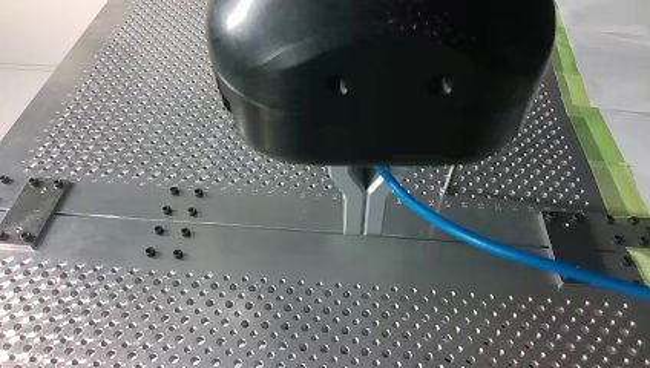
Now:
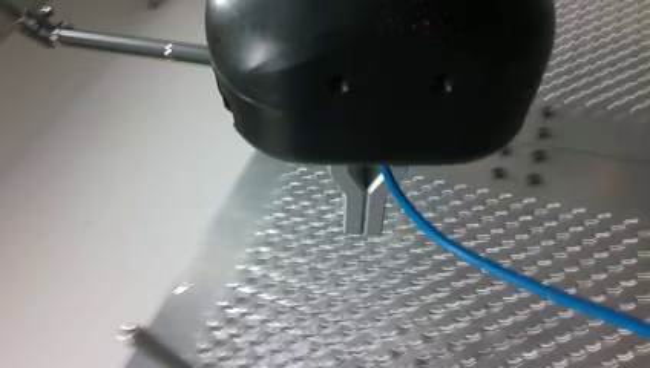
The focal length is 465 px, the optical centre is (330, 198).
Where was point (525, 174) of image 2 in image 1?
[172, 250]
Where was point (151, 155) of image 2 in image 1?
out of view
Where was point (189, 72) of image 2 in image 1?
out of view
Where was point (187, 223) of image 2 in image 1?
out of view
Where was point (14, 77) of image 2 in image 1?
out of view
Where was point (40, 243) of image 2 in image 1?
out of view
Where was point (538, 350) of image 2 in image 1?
out of view
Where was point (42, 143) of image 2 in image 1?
out of view
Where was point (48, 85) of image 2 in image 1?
out of view
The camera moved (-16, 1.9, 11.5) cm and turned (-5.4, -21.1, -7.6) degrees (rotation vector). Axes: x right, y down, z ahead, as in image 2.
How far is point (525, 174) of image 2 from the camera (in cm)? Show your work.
Match in image 1: (172, 250)
Lens distortion: small
Corrected for the turn = (172, 250) rotated by (5.4, 21.1, 7.6) degrees = (347, 195)
Parallax in x = 347 - 525 = -178 px
Pixels from centre = 347 - 330 = 17 px
Depth = (focal length * move right - pixels from centre * move ahead) / parallax = (465 * (-16) - 17 * 11.5) / (-178) = (-7440 - 195.5) / (-178) = -7635.5 / (-178) = 42.9 cm
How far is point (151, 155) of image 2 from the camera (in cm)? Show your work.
Match in image 1: out of view, so can't triangulate
Depth by eye: about 157.4 cm
